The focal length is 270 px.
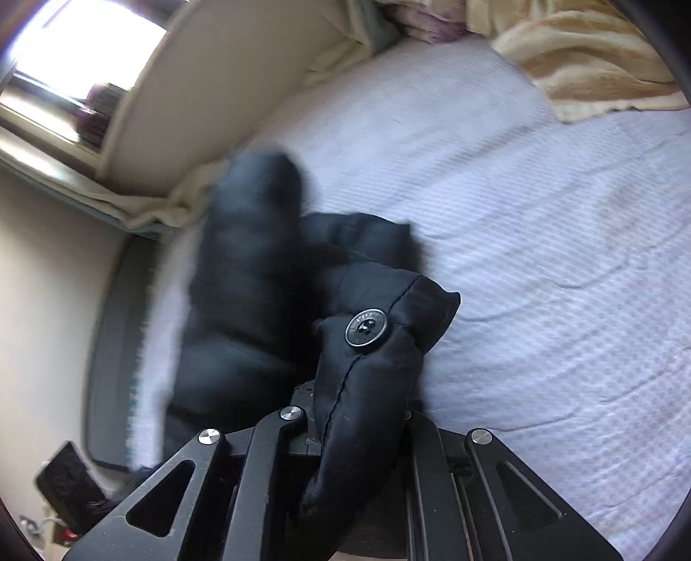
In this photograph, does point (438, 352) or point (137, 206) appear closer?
point (438, 352)

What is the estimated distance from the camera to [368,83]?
38.9cm

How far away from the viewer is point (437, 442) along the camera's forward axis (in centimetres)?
6.9

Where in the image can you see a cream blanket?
[591, 60]

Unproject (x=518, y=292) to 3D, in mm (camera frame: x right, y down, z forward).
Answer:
(115, -3, 149)

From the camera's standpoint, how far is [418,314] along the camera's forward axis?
0.305ft

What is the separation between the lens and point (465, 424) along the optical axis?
0.141 metres

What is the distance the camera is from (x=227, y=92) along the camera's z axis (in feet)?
2.069

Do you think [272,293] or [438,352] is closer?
[272,293]

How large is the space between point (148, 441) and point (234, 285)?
2.792ft

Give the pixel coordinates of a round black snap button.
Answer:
(367, 329)

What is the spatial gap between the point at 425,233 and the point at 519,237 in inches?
3.16

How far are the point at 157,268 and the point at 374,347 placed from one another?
1290mm

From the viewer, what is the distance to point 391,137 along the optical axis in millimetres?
286

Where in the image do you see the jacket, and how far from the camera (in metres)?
(362, 389), 0.077 metres

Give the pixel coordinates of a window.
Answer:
[73,73]

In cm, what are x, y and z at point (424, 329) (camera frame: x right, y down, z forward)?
(2.9, 1.2, 9.2)

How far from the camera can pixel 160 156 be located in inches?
30.02

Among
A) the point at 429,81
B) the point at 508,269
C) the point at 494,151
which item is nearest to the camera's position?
the point at 508,269

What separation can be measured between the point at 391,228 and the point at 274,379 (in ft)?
0.491

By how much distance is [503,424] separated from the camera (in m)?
0.125
